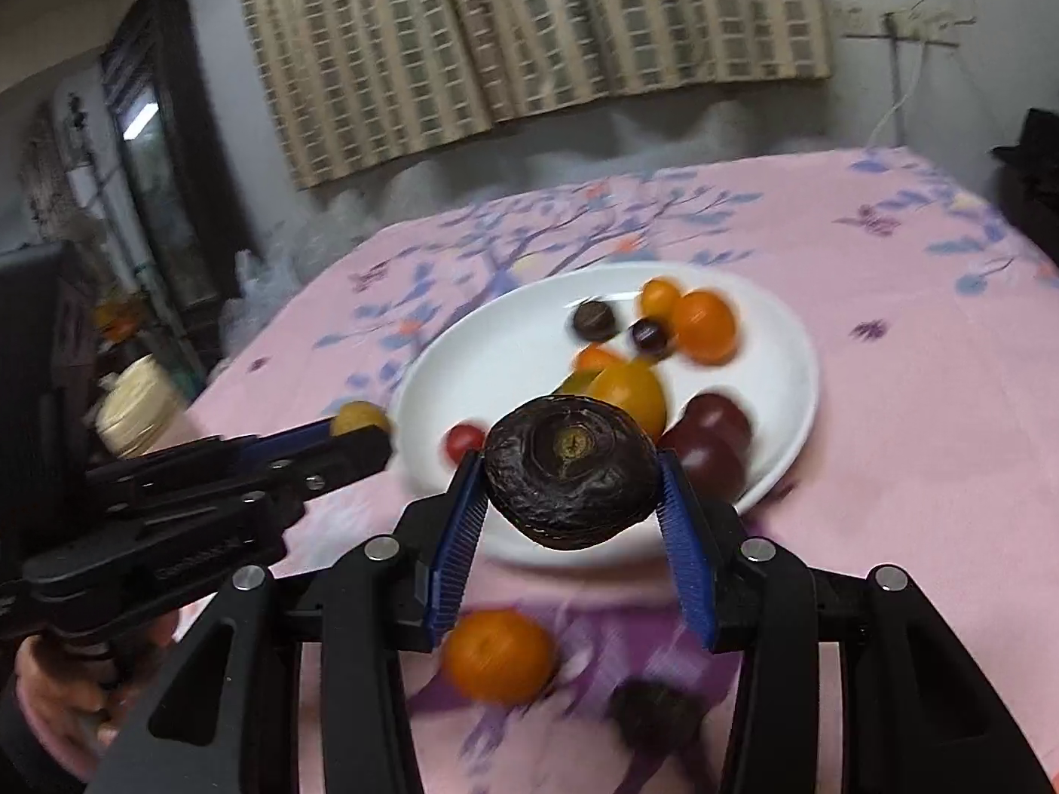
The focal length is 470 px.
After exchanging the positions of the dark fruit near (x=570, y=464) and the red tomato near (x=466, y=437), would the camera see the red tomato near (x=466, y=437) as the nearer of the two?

yes

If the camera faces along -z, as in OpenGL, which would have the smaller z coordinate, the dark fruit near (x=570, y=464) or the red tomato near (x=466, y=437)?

the red tomato

